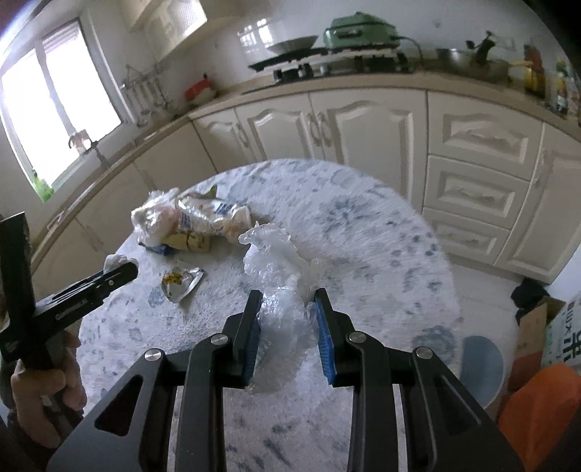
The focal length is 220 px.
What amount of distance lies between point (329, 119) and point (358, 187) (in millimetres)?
555

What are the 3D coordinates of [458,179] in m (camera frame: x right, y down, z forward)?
(0.582, -0.197, 0.567)

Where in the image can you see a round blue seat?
(483, 359)

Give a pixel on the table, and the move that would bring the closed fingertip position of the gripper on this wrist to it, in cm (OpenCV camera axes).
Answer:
[363, 236], offset (8.2, -3.9, 9.9)

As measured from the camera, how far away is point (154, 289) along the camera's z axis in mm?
269

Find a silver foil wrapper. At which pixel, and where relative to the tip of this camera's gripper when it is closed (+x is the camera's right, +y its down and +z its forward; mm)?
(182, 287), offset (-126, 23, 120)

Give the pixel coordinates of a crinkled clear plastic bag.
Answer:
(271, 251)

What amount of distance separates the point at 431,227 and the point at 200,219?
0.869 metres

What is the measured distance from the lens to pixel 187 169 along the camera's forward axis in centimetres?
121.7

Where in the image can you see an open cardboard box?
(534,323)

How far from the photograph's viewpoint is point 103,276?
0.524ft

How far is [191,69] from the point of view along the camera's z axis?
139.0cm

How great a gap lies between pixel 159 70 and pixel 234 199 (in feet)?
5.875

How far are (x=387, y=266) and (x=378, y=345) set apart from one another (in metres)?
0.137

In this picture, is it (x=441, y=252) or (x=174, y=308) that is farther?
(x=174, y=308)

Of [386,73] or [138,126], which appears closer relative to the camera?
[386,73]

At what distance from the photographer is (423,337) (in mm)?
137

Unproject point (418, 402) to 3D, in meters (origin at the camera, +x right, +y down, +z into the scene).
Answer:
(0.042, 0.052, 0.047)

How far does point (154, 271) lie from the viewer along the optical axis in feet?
0.976

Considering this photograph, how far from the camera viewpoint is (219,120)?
1.009 metres

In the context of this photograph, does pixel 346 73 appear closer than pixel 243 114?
Yes

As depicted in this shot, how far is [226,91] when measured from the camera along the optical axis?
1486mm
